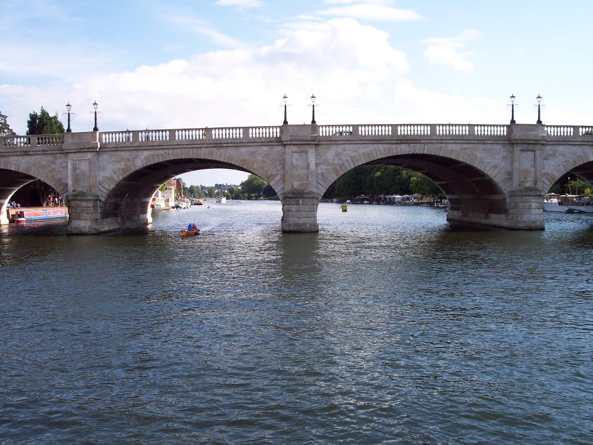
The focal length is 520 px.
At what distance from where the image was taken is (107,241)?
108 feet

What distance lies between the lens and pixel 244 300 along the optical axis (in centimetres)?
1562

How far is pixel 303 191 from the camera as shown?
1367 inches

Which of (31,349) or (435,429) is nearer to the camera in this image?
(435,429)

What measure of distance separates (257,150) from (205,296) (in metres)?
21.1

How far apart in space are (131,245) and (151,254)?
15.0 ft

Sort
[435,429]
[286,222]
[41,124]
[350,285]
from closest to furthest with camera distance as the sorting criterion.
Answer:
1. [435,429]
2. [350,285]
3. [286,222]
4. [41,124]

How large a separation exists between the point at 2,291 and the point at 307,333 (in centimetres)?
1148

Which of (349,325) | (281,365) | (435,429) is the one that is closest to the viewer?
(435,429)

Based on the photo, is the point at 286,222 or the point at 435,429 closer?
the point at 435,429

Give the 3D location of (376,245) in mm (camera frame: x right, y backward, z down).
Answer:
(4743, -30781, 1362)

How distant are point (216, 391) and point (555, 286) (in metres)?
13.3

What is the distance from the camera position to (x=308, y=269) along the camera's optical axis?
21.3 meters

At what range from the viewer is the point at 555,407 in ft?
27.0

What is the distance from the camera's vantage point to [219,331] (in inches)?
489

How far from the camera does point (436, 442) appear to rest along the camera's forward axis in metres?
7.24

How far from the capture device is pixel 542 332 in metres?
12.1

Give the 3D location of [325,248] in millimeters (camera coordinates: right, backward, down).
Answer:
(1583, -27969, 1426)

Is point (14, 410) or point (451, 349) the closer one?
point (14, 410)

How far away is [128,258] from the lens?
25438 millimetres

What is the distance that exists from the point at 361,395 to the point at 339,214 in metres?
67.8

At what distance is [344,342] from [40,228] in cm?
4294

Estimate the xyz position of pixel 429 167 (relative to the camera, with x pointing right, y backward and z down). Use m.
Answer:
(11.13, -43.28, -4.63)
